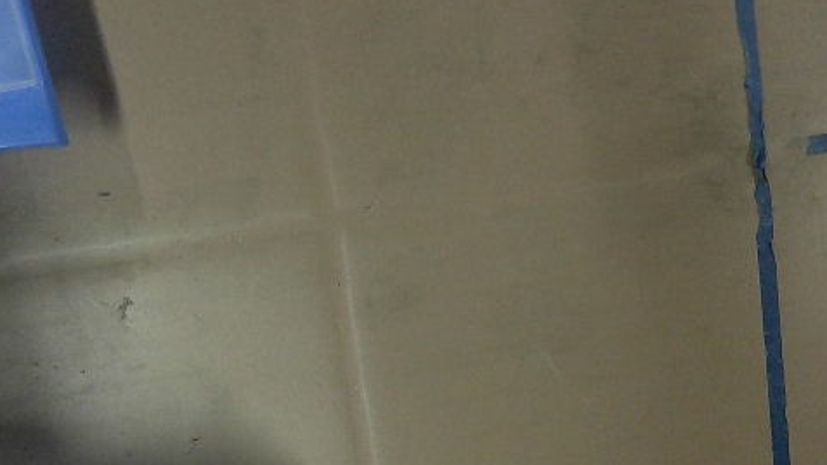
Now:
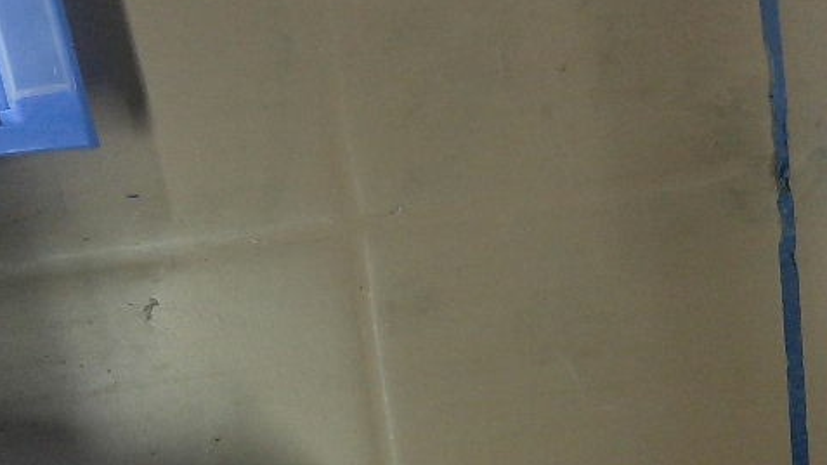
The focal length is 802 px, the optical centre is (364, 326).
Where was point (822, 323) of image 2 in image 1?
[800, 313]
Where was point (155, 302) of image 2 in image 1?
[129, 301]
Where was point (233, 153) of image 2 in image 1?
[206, 149]
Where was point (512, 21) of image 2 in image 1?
[486, 13]
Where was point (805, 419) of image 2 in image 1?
[785, 408]
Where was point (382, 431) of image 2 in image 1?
[362, 428]
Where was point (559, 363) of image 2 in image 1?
[539, 357]
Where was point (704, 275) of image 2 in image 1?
[683, 266]
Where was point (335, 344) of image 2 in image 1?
[313, 341]
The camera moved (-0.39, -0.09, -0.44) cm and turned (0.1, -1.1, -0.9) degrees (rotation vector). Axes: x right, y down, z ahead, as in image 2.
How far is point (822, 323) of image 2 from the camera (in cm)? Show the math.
In image 1: (800, 313)
Lens distortion: small
Corrected for the turn = (800, 313) rotated by (-0.1, 1.1, 0.9) degrees = (820, 321)
Disparity in x = 820 - 822 = -2 px, too small to triangulate
Depth ≈ 44.8 cm
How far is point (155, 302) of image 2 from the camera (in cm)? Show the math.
In image 1: (129, 301)
Lens distortion: small
Corrected for the turn = (129, 301) rotated by (-0.1, 1.1, 0.9) degrees = (146, 299)
Disparity in x = 146 - 155 = -9 px, too small to triangulate
Depth ≈ 44.0 cm
